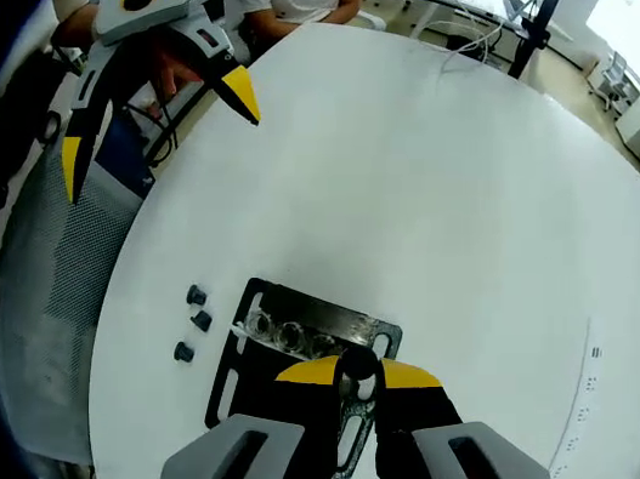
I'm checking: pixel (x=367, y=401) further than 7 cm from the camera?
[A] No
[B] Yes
B
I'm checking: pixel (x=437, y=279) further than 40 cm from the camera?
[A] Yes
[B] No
B
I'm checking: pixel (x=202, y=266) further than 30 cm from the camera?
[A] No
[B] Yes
A
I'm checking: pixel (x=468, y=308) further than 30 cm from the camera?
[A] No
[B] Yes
A
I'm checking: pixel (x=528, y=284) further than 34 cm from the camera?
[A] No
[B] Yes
A
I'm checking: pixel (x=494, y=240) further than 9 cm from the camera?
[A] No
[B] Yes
B
